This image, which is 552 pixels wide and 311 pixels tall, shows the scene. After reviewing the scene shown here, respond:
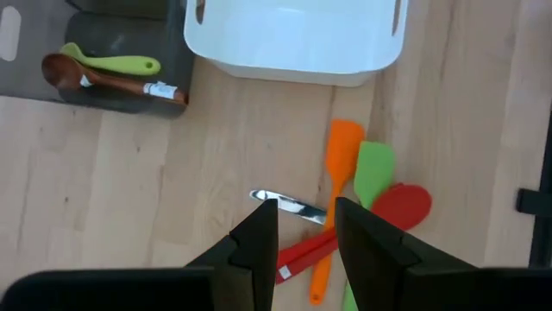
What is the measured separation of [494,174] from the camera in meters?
0.30

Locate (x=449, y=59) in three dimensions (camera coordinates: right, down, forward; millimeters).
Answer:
(189, -109, 305)

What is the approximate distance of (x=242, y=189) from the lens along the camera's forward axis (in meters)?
0.33

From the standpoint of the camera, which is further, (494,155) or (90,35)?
(90,35)

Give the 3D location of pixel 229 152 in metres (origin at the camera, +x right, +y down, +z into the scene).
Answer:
(-0.057, -0.007, 0.332)

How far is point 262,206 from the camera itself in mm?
97

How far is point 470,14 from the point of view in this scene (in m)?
0.30

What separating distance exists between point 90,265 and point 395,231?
402 mm

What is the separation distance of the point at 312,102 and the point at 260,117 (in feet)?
0.20

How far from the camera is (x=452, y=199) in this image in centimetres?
30.4

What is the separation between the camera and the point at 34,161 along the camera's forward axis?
1.182ft

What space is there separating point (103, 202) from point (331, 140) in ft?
0.96

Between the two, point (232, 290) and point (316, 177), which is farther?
point (316, 177)

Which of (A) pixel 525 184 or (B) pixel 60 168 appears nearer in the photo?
(A) pixel 525 184

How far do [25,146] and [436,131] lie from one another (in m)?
0.51

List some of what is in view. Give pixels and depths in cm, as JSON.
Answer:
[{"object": "metal knife", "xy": [289, 205], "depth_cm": 32.2}, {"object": "green spatula", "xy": [372, 173], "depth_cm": 28.8}, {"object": "red spoon", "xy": [401, 206], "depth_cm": 28.7}, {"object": "orange spatula", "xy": [340, 164], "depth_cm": 31.1}]

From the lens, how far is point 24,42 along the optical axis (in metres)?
0.32

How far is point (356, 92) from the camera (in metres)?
0.32
